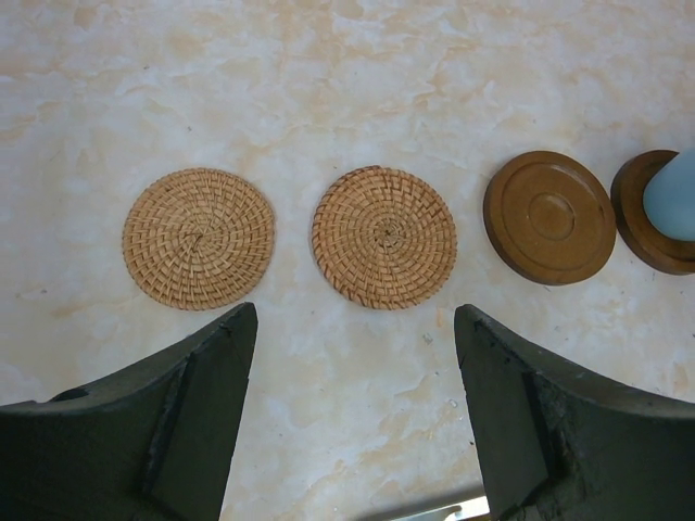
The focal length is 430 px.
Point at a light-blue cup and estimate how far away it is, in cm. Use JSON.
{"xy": [669, 192], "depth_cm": 32.1}
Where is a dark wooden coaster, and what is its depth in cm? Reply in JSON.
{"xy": [669, 255], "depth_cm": 34.2}
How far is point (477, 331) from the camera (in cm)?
12.2
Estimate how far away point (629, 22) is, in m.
0.409
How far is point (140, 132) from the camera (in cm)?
29.9
